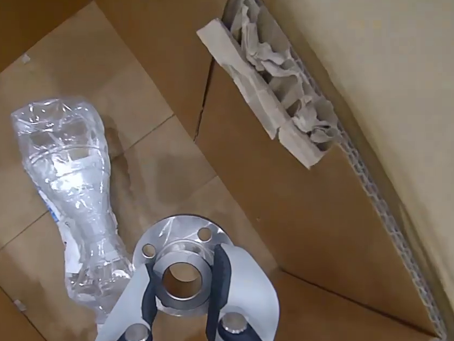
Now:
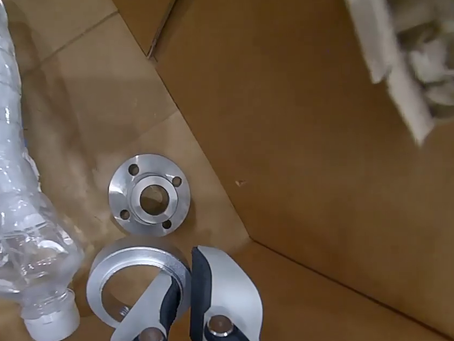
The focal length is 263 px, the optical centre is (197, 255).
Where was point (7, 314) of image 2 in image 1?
[86, 326]
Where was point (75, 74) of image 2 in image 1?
[145, 156]
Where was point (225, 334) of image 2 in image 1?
moved
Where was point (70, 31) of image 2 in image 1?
[143, 130]
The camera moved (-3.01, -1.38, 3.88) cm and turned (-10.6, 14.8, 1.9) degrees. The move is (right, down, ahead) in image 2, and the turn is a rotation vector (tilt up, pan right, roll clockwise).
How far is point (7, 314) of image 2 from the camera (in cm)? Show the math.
In image 1: (86, 326)
Lens distortion: too large to triangulate
Depth by eye ≈ 18.2 cm
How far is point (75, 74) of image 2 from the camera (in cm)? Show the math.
In image 1: (145, 156)
Lens distortion: too large to triangulate
Depth by eye ≈ 14.7 cm
